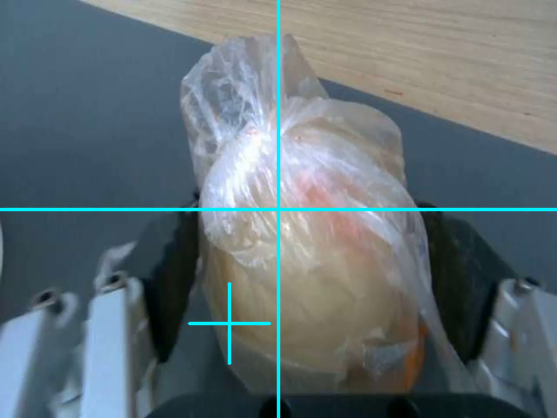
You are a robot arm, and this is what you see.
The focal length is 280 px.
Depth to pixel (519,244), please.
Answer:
~13.3 cm
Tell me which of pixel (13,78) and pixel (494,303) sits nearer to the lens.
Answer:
pixel (494,303)
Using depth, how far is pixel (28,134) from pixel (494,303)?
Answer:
~24.8 cm
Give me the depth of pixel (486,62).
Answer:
~21.0 cm
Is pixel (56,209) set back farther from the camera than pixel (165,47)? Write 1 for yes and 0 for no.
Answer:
0
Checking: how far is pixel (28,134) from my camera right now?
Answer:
~17.8 cm
